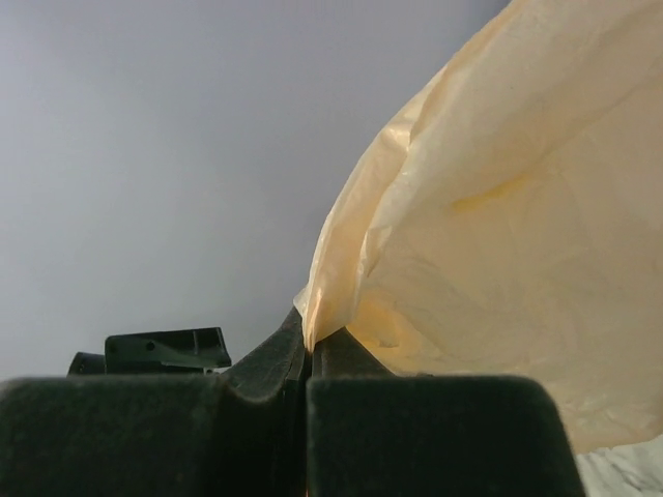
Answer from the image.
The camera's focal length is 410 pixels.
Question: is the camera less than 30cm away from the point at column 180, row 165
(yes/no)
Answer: no

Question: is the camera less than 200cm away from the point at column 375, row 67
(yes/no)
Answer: yes

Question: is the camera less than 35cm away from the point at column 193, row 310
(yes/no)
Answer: no

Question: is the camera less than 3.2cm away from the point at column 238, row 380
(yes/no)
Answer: no

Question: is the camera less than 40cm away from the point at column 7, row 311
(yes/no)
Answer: no

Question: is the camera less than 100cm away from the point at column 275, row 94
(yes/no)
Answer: yes

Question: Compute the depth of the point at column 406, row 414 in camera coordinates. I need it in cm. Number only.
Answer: 3.2

